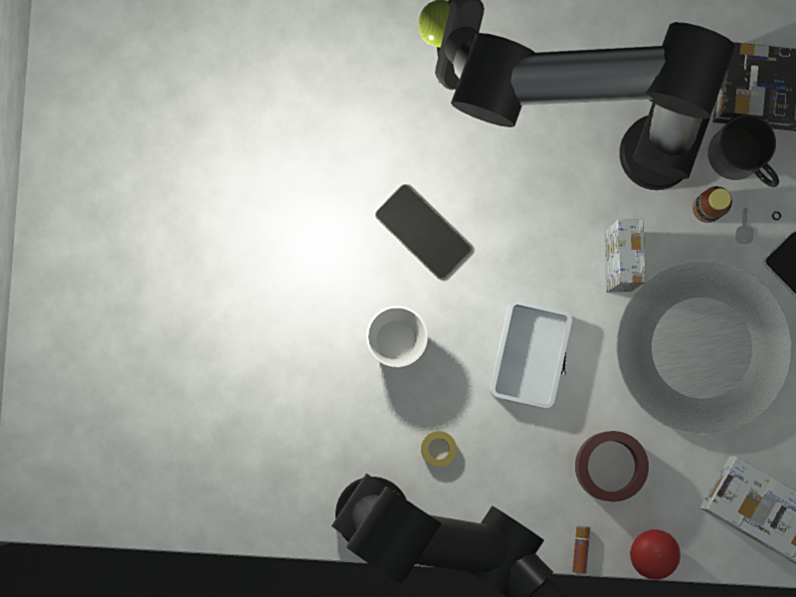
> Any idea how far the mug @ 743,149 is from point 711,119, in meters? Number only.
0.07
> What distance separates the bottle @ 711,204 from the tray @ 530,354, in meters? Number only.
0.35
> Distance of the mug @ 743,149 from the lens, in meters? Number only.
3.20
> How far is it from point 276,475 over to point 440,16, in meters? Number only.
0.76
